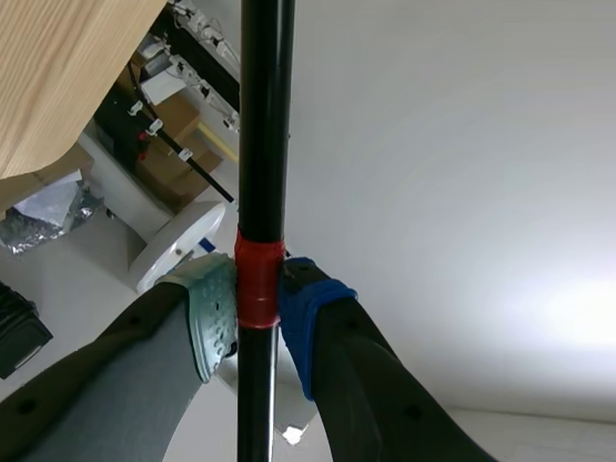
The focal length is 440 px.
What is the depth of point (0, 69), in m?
0.281
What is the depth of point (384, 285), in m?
2.198
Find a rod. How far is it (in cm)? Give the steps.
Position in the image: (258, 401)
Opposite edges: (236, 261), (279, 262)
Size in pixels = sqrt((279 - 236)^2 + (262 - 261)^2) = 43 px
Actual size: about 1.2 cm
Depth = focal length * actual size / size in pixels = 440 * 1.2 / 43 = 12.3 cm
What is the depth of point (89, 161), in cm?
178.2
